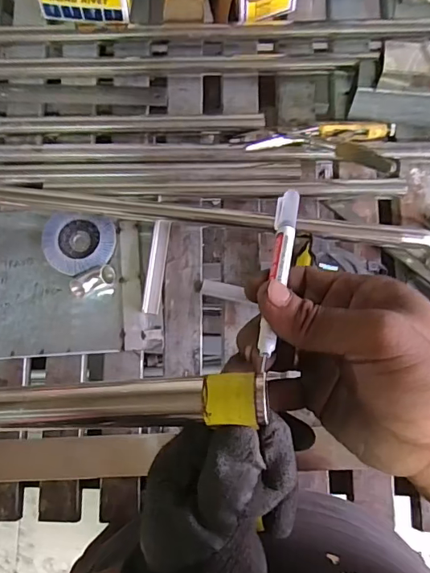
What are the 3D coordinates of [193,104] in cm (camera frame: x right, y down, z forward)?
(-3.4, -24.3, 67.0)

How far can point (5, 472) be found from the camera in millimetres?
521

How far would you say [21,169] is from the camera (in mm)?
617

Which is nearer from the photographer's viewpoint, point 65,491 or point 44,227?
point 65,491

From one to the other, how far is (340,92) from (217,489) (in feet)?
2.027

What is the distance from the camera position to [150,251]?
0.599 m

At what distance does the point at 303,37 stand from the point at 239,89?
0.407 feet

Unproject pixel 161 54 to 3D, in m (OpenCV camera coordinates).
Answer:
(-0.080, -0.315, 0.686)

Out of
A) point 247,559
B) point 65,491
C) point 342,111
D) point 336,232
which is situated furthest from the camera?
point 342,111

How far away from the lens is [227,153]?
633 mm

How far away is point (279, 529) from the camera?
0.240 m

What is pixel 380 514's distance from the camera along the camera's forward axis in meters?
0.535

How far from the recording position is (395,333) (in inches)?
8.84

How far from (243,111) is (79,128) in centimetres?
22.3

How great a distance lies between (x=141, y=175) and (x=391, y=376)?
48.0 centimetres

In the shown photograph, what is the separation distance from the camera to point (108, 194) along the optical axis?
61.8 centimetres

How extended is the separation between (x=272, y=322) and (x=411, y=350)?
2.62 inches

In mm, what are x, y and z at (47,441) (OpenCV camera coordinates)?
(-215, 198, 542)

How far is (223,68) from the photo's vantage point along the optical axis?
0.690m

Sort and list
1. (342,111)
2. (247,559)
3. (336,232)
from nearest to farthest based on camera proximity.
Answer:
1. (247,559)
2. (336,232)
3. (342,111)

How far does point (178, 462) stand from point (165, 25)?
636 mm

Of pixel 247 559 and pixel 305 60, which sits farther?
pixel 305 60

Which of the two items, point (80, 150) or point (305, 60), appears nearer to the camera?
point (80, 150)
